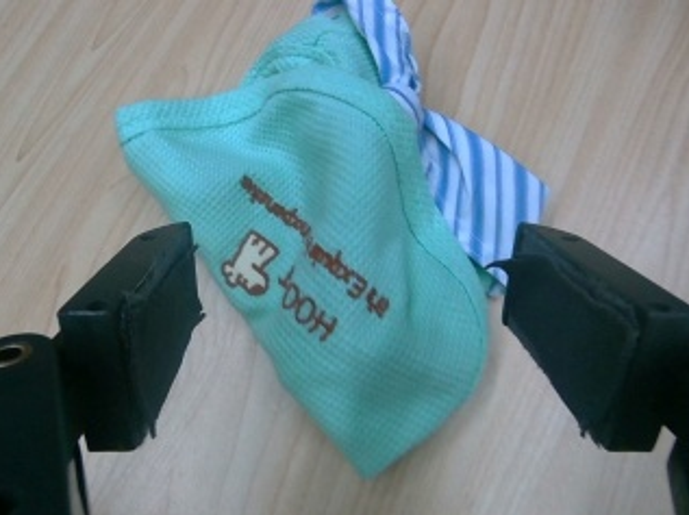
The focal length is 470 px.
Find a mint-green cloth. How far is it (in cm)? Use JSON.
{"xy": [277, 161], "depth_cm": 20.3}
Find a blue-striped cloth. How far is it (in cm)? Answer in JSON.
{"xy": [487, 192], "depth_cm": 18.6}
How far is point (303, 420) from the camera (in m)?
0.186
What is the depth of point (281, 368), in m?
0.166
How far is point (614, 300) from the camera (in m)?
0.074
